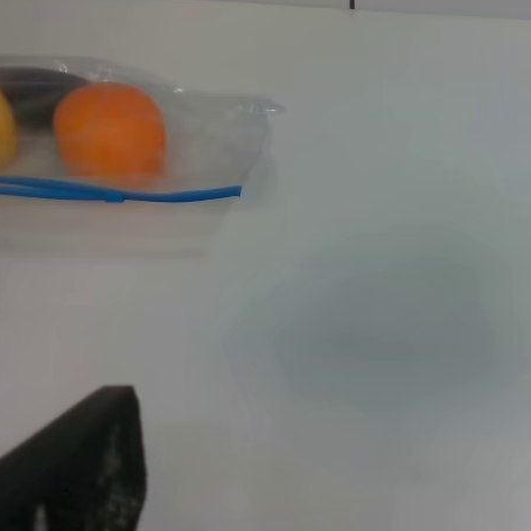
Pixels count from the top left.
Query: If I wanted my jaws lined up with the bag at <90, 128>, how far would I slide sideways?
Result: 18.2 cm to the left
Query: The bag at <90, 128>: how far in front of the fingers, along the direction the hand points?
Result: 39.0 cm
